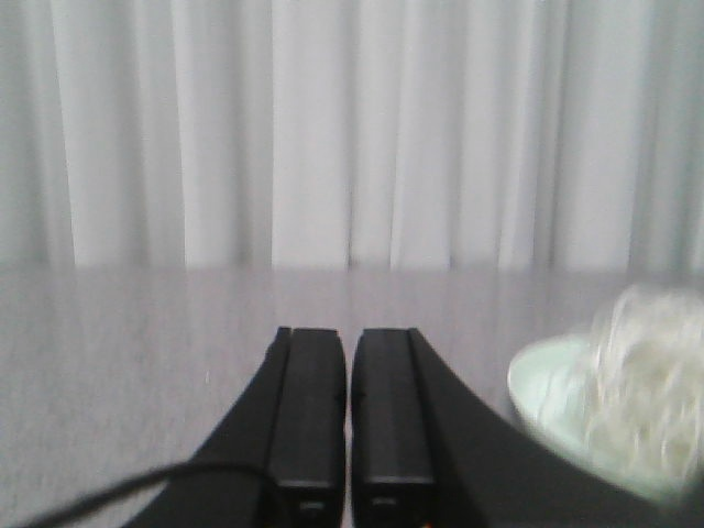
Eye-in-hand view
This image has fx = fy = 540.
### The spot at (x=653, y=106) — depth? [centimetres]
Roughly 71.0 cm from the viewpoint.

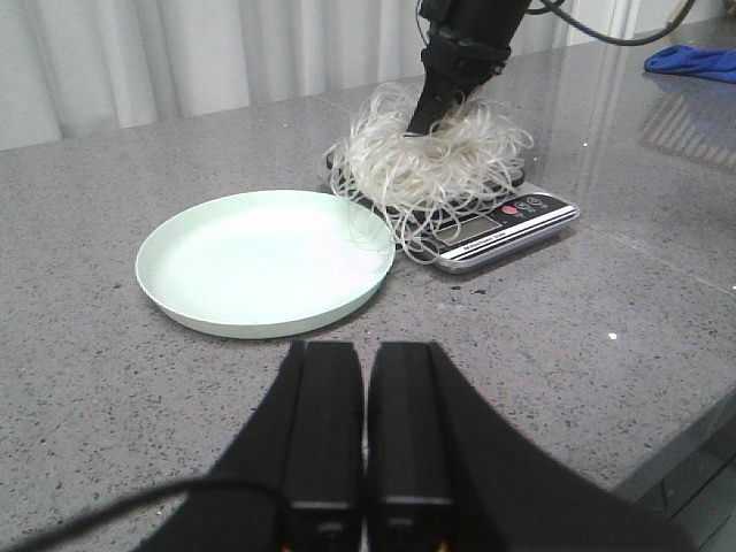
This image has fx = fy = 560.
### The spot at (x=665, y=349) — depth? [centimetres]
Roughly 34.7 cm from the viewpoint.

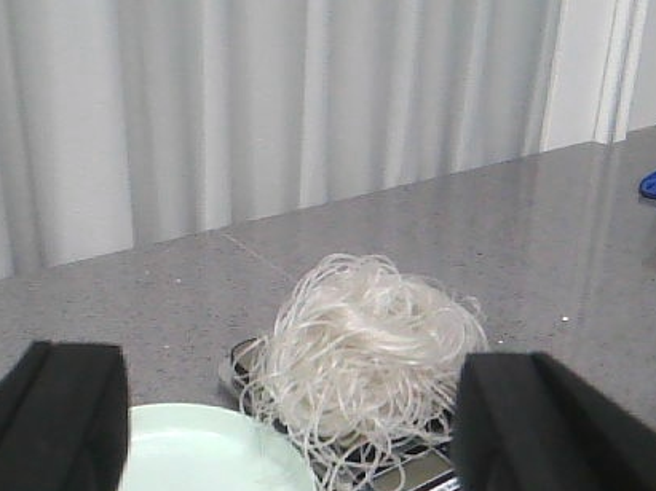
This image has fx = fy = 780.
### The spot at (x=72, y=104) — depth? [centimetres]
Roughly 74.2 cm from the viewpoint.

